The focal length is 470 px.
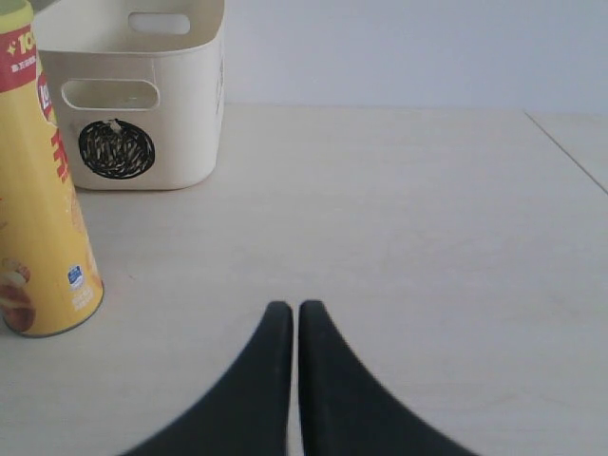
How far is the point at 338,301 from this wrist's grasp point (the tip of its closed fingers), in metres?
0.249

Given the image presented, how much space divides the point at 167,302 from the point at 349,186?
0.753 ft

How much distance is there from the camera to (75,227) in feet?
1.005

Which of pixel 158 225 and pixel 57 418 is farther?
pixel 158 225

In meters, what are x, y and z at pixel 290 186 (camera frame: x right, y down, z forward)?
(-0.013, -0.023, 0.495)

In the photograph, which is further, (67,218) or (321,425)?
(67,218)

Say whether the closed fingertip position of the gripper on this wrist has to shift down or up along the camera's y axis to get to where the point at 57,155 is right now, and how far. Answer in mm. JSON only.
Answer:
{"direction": "up", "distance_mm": 63}

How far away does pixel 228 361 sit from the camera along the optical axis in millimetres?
316

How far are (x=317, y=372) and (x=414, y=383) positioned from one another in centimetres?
25.2

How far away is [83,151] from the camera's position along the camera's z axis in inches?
17.33

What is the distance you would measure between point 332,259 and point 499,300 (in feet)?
0.448

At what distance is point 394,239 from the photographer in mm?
429

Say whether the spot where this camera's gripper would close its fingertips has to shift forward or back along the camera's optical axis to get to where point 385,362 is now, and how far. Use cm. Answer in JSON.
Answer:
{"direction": "forward", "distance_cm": 20.0}

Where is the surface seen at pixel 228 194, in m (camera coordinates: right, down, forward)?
(-0.076, -0.014, 0.479)

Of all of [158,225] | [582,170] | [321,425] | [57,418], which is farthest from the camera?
[582,170]

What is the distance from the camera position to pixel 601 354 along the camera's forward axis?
333mm

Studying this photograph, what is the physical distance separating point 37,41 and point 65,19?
0.248 ft

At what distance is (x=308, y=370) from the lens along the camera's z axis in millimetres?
85

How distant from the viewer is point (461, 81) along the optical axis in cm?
65.6

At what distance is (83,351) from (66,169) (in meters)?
0.123

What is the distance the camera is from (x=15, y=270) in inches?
11.56

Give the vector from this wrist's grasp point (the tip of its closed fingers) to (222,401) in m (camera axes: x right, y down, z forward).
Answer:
(-0.012, -0.002, -0.047)

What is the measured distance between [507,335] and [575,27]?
47.1cm

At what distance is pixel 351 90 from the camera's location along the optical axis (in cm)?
66.1

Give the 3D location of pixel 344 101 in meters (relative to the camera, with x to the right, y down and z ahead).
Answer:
(0.060, -0.153, 0.669)

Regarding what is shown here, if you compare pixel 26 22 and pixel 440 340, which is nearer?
pixel 26 22

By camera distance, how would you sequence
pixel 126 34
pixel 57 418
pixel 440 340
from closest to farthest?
pixel 57 418 < pixel 440 340 < pixel 126 34
